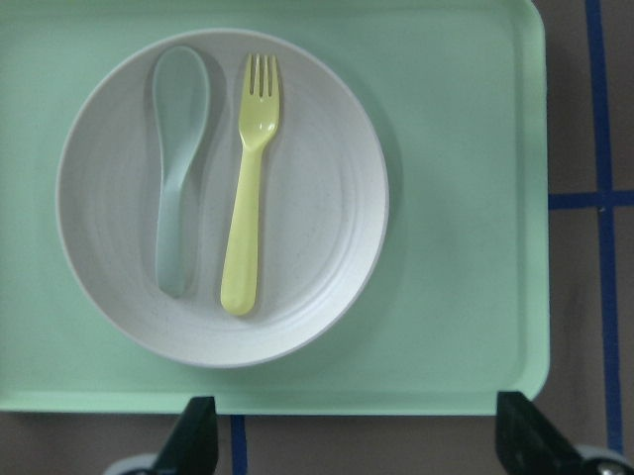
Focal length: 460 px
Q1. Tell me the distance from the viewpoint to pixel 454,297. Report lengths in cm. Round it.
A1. Around 29 cm.

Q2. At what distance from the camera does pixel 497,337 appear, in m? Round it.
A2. Estimated at 0.29 m.

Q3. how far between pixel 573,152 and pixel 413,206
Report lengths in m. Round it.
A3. Approximately 0.11 m.

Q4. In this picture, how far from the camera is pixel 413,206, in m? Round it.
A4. About 0.29 m.

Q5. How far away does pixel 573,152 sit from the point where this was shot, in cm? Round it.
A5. Approximately 29 cm.

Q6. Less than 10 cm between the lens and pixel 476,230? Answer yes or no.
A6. No

